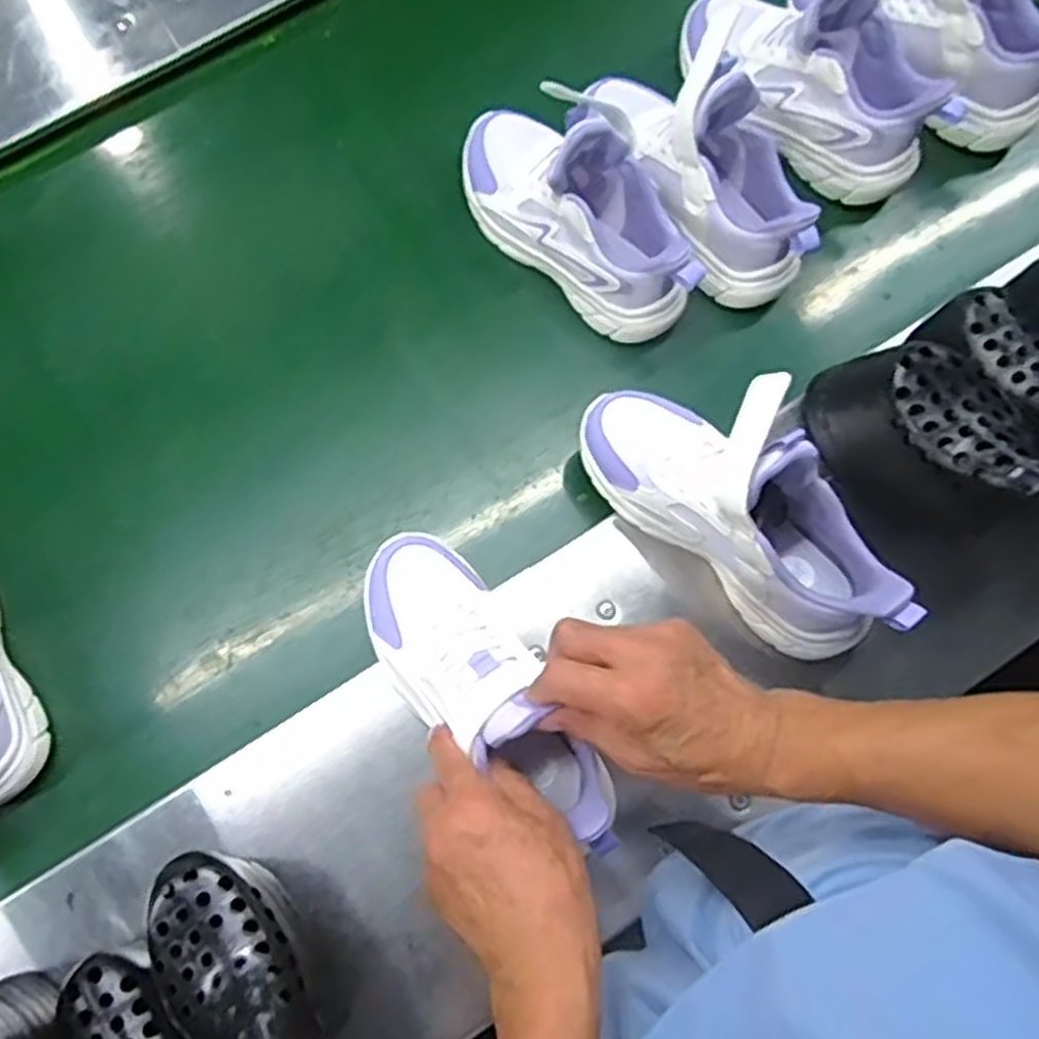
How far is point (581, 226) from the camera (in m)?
0.603
